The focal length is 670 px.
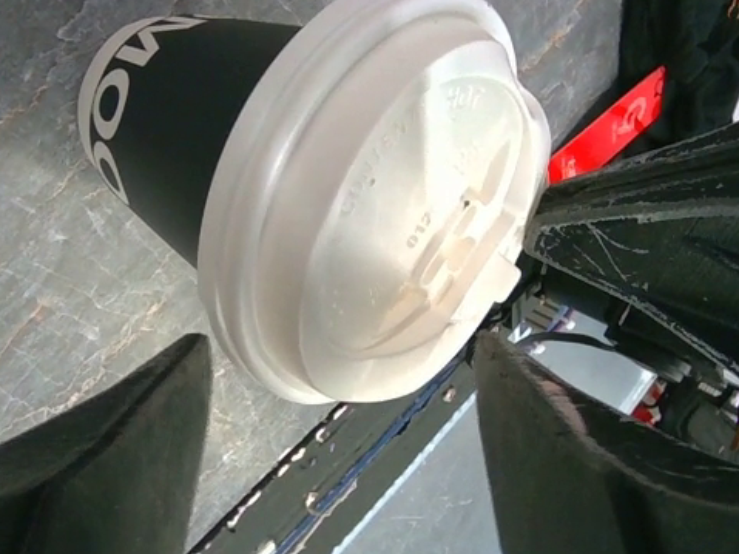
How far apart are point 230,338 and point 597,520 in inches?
2.71

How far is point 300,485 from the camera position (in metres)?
0.386

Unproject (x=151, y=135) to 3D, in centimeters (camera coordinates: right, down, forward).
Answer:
(-5.4, -3.5, 16.2)

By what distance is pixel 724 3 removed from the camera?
1.483 ft

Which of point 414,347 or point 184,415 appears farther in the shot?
point 414,347

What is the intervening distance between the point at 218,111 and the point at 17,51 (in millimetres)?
75

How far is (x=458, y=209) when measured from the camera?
131mm

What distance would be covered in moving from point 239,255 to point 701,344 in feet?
0.328

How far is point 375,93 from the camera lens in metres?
0.103

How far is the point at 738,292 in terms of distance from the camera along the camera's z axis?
0.135 metres

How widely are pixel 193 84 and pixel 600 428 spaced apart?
4.68 inches

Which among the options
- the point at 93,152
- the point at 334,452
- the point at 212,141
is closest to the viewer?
the point at 212,141

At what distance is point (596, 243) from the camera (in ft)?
0.467

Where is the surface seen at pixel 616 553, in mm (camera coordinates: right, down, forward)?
(24, 27, 68)

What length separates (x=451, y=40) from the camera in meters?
0.111

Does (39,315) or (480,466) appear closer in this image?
(39,315)

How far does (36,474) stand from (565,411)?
6.9 centimetres

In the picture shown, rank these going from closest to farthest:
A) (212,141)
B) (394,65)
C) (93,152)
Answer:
1. (394,65)
2. (212,141)
3. (93,152)

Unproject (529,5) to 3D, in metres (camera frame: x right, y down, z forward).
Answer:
(0.087, -0.147, 0.360)

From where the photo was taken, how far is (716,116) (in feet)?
1.789

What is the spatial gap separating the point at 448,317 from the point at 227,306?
5.4 centimetres

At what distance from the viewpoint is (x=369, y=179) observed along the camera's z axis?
4.22 inches

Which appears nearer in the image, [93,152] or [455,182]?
[455,182]
